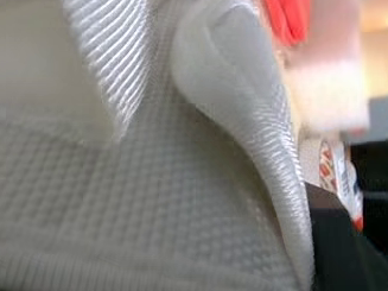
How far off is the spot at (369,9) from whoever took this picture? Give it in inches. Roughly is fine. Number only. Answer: 16
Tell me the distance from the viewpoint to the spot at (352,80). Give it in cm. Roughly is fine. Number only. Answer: 37
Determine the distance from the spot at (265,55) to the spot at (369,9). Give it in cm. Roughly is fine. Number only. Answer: 38
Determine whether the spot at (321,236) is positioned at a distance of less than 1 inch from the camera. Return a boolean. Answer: false
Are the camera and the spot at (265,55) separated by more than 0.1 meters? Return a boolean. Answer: false
